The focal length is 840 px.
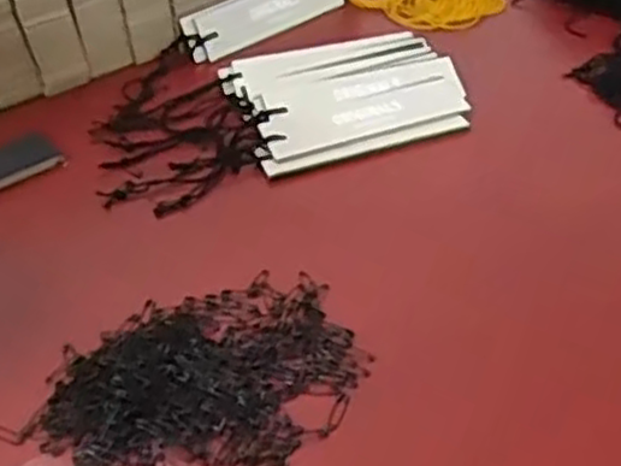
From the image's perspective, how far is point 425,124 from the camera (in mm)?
507

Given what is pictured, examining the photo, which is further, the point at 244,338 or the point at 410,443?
the point at 244,338

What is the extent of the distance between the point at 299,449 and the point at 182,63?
1.113 feet

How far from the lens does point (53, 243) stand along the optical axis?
451 mm

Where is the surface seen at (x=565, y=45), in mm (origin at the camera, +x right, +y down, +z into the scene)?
(178, -132, 593)

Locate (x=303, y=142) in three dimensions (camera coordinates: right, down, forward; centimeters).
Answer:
(-0.4, -5.3, 49.4)

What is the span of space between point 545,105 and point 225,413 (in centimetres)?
29.7

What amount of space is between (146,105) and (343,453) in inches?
11.89

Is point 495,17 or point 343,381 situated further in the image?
point 495,17

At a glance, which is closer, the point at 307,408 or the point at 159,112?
the point at 307,408

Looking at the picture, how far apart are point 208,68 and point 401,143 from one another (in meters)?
0.17

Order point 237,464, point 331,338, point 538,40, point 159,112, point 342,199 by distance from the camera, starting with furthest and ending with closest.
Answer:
point 538,40
point 159,112
point 342,199
point 331,338
point 237,464

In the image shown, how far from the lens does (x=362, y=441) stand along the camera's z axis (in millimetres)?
338

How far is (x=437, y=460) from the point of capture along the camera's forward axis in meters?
0.33

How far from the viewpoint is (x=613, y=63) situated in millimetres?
554

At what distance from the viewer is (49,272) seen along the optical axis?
43.6 centimetres

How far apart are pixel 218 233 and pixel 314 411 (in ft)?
0.42

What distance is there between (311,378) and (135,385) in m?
0.07

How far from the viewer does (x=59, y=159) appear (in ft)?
1.66

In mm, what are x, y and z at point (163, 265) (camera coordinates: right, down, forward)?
(-75, 16, 425)

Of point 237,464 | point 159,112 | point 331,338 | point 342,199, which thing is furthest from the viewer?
point 159,112

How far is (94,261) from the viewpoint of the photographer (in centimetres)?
43.7

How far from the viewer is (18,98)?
0.56 m
